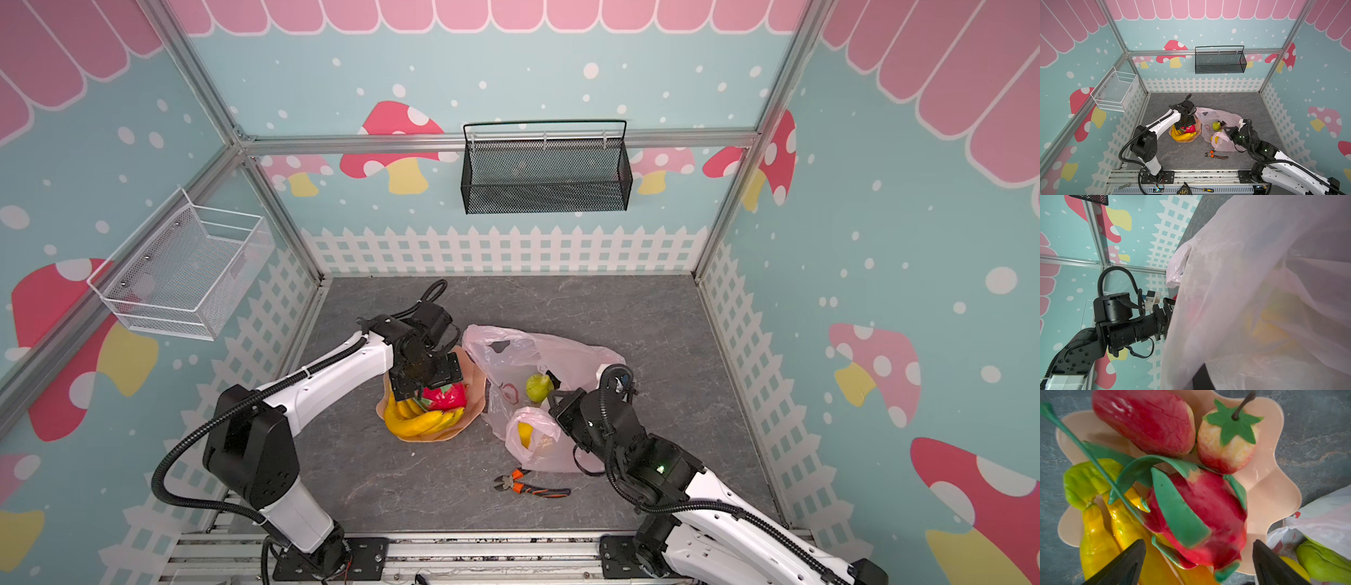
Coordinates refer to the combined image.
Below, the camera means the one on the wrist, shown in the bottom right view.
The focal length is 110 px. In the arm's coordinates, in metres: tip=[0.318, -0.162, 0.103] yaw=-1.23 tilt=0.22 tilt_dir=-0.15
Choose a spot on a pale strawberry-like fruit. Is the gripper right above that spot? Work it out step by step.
Pale strawberry-like fruit: pixel (1226, 454)
Going straight down, the gripper lands at: (1196, 547)
Gap right in the image: about 0.027 m
Gap up in the image: about 0.073 m
Image right, in the arm's axes = (cos(yaw), sin(yaw)) = (cos(-1.23), sin(-1.23)) = (0.334, -0.942)
Image up, in the arm's axes = (-sin(yaw), cos(yaw)) = (0.942, 0.334)
Move = gap right * image right + gap up * image up = 0.027 * (0.334, -0.942) + 0.073 * (0.942, 0.334) = (0.078, -0.001) m
New position = tip + move = (0.318, -0.162) + (0.078, -0.001) = (0.396, -0.163) m
Length of the move = sqrt(0.078^2 + (-0.001)^2) = 0.078 m
Lined up (within 0.02 m)? 0.078 >= 0.02, so no
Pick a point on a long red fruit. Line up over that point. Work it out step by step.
Long red fruit: pixel (1144, 420)
Going straight down, the gripper lands at: (1196, 547)
Gap right in the image: about -0.035 m
Gap up in the image: about 0.093 m
Image right, in the arm's axes = (cos(yaw), sin(yaw)) = (cos(-1.23), sin(-1.23)) = (0.334, -0.942)
Image up, in the arm's axes = (-sin(yaw), cos(yaw)) = (0.942, 0.334)
Move = gap right * image right + gap up * image up = -0.035 * (0.334, -0.942) + 0.093 * (0.942, 0.334) = (0.076, 0.064) m
New position = tip + move = (0.318, -0.162) + (0.076, 0.064) = (0.394, -0.098) m
Length of the move = sqrt(0.076^2 + 0.064^2) = 0.099 m
Already lined up (within 0.02 m)? 0.099 >= 0.02, so no
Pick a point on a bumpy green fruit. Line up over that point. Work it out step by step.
Bumpy green fruit: pixel (1321, 560)
Going straight down, the gripper lands at: (1196, 547)
Gap right in the image: about 0.228 m
Gap up in the image: about -0.096 m
Image right, in the arm's axes = (cos(yaw), sin(yaw)) = (cos(-1.23), sin(-1.23)) = (0.334, -0.942)
Image up, in the arm's axes = (-sin(yaw), cos(yaw)) = (0.942, 0.334)
Move = gap right * image right + gap up * image up = 0.228 * (0.334, -0.942) + (-0.096) * (0.942, 0.334) = (-0.014, -0.247) m
New position = tip + move = (0.318, -0.162) + (-0.014, -0.247) = (0.304, -0.409) m
Length of the move = sqrt((-0.014)^2 + (-0.247)^2) = 0.247 m
Already lined up (within 0.02 m)? 0.247 >= 0.02, so no
